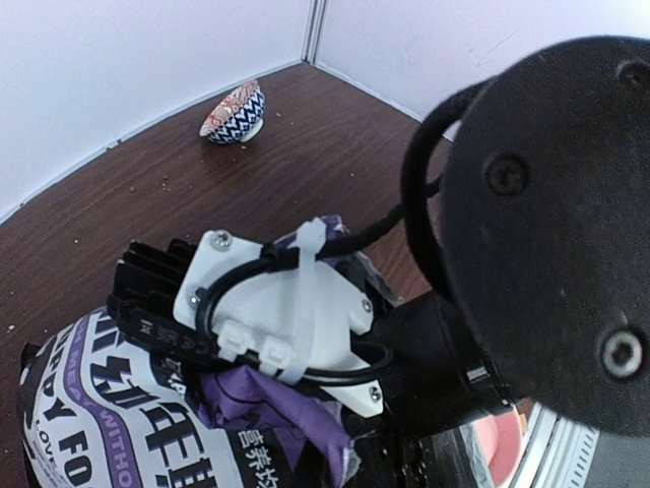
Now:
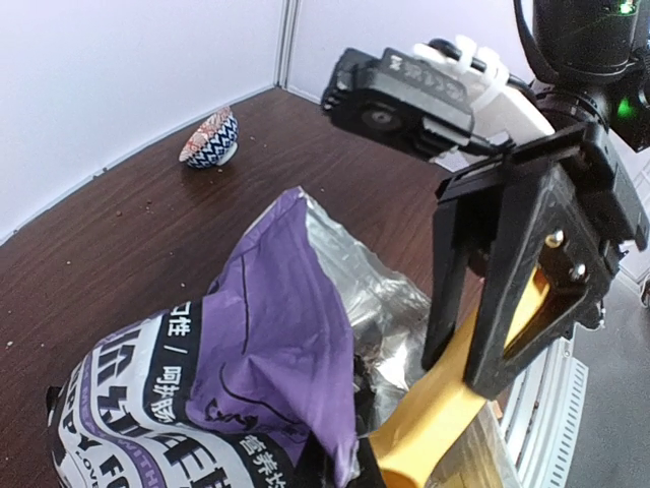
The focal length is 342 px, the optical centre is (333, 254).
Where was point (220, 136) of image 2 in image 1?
[246, 111]
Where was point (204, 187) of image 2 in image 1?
[226, 165]
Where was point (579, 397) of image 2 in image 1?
hidden
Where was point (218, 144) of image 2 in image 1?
[244, 120]
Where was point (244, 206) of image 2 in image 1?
[268, 188]
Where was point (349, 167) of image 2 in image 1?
[381, 151]
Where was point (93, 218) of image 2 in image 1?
[105, 193]
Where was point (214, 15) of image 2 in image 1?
out of view
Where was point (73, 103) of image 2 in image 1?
[88, 70]
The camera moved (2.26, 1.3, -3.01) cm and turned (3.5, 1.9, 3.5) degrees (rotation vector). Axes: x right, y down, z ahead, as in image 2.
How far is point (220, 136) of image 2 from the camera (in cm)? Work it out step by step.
Match in image 1: (246, 111)
Lens distortion: too large to triangulate
Estimated depth ~ 47.0 cm
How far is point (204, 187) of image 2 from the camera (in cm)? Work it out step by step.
Match in image 1: (226, 165)
Lens distortion: too large to triangulate
Estimated depth ~ 50.3 cm
